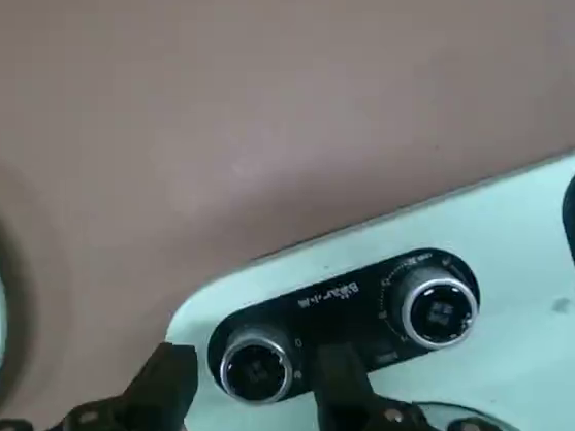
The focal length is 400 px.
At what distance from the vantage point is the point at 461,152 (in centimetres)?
24.1

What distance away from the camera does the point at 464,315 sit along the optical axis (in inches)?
6.73

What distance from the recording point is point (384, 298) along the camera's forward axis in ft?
0.624

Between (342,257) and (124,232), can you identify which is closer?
(342,257)

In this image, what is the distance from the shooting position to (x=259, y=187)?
0.245 meters

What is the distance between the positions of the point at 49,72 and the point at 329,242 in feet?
0.658

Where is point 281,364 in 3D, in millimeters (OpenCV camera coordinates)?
(-3, 67, 176)

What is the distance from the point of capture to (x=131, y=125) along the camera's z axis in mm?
244

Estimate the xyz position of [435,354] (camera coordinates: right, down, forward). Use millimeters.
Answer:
(72, 68, 193)

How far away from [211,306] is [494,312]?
0.137m

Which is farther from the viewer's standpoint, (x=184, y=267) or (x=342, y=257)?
(x=184, y=267)

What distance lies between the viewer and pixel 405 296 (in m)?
0.173

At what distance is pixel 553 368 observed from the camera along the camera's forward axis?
193mm

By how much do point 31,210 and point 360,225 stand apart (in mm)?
204

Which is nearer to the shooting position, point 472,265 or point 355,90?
point 472,265

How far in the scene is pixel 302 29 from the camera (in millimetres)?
239

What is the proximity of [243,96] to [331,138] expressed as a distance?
5.9 centimetres

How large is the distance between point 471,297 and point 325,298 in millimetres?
64

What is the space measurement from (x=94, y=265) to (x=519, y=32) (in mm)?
292

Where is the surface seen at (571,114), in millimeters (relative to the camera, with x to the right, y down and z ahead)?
(168, -59, 239)

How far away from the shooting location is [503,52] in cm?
23.7
